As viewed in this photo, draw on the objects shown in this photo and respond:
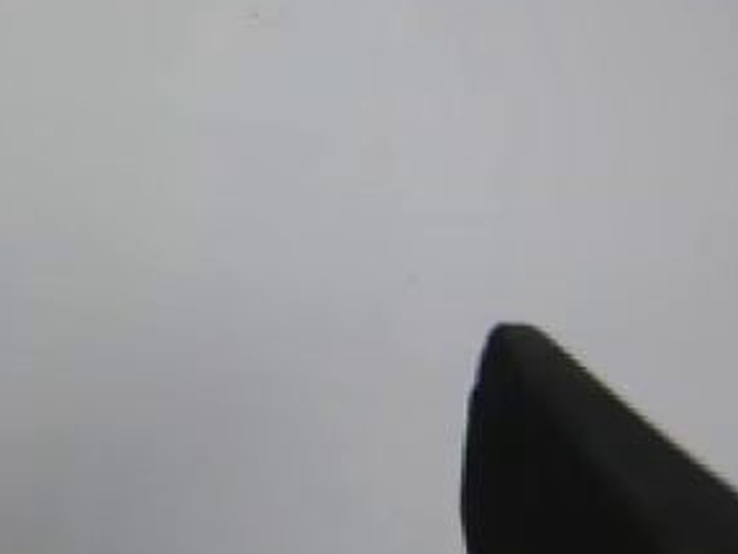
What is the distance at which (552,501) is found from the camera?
0.10m

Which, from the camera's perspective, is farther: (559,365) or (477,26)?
(477,26)

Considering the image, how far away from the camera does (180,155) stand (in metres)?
0.42

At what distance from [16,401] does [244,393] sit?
6.8 cm

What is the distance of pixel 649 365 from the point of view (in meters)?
0.40

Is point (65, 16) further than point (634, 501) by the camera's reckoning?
Yes

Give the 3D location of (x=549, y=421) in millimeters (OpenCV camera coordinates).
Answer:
(14, 11, 103)

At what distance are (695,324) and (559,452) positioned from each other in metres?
0.33

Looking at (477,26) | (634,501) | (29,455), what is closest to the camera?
(634,501)

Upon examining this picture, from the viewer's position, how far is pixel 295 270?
15.88 inches

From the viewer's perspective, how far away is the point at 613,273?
421 mm

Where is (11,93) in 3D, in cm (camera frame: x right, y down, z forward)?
(-12.4, -6.4, 42.5)

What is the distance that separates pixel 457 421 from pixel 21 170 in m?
0.16

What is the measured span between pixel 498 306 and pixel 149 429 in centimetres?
11.7

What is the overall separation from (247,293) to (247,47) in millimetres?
105

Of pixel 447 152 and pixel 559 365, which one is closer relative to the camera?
pixel 559 365

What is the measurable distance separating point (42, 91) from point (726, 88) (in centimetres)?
24.5

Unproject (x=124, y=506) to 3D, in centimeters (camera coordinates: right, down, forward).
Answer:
(-6.9, 6.4, 35.4)

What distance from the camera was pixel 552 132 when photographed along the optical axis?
44.9 cm

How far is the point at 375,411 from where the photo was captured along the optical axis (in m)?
0.38

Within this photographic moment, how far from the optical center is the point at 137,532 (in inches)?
13.80

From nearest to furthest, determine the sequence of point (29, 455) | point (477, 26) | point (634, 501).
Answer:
point (634, 501) < point (29, 455) < point (477, 26)

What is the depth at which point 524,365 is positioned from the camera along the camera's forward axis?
11.1cm
